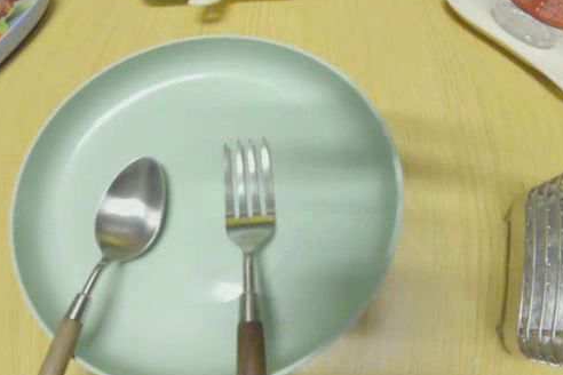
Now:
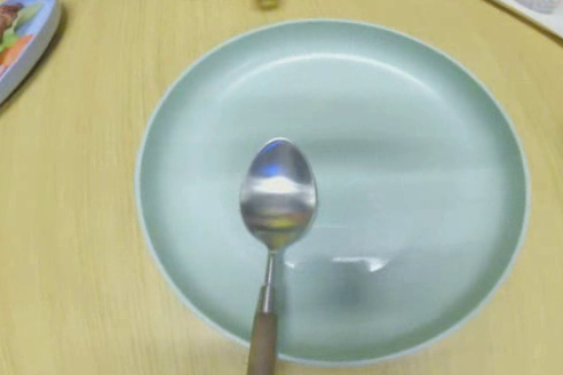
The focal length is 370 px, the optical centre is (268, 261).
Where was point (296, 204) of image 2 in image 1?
[138, 225]
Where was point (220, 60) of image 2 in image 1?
[126, 74]
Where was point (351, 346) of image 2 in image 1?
[158, 372]
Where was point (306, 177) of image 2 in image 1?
[156, 200]
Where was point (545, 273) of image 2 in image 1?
[415, 345]
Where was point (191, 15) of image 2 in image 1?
[141, 22]
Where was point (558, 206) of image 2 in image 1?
[461, 270]
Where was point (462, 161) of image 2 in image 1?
[340, 203]
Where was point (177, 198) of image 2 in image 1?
[54, 202]
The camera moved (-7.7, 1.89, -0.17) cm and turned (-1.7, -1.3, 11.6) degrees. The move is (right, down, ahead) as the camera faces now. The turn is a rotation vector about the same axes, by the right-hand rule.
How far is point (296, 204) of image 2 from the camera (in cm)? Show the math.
Match in image 1: (138, 225)
Lens distortion: too large to triangulate
Depth by eye ≈ 18.1 cm
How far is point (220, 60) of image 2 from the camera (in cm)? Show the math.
Match in image 1: (126, 74)
Lens distortion: too large to triangulate
Depth by eye ≈ 18.1 cm
